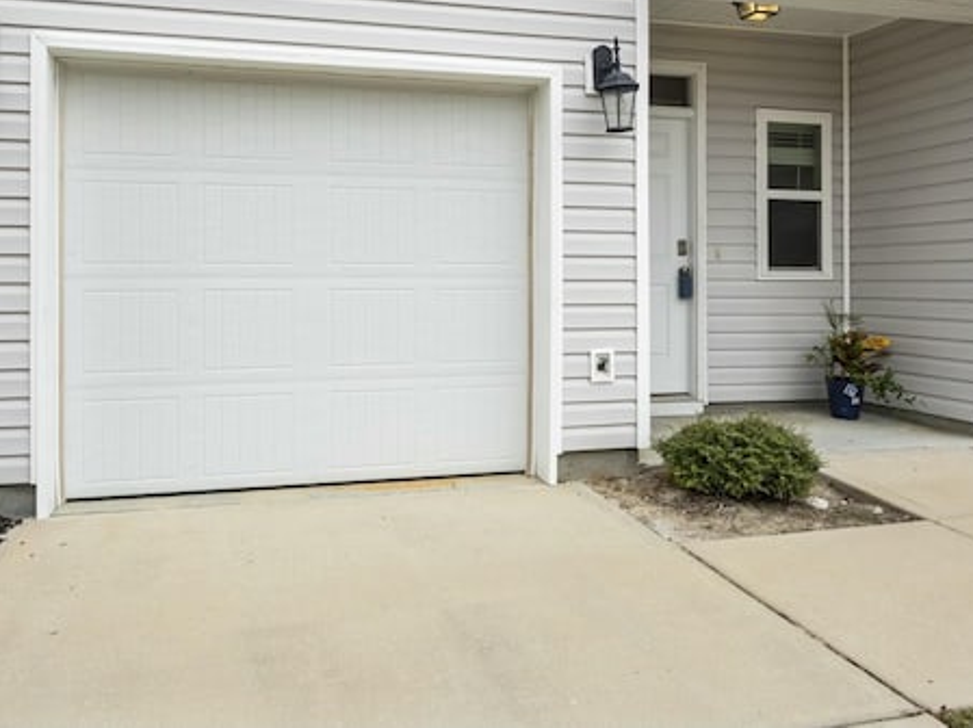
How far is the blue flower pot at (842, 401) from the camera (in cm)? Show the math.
Opposite edges: (844, 376), (844, 419)
Physical size: about 29.0 cm
Size in pixels = 419 - 376 = 43 px
Focal length: about 810 px
Depth = focal length * physical size / size in pixels = 810 * 29.0 / 43 = 546.3 cm
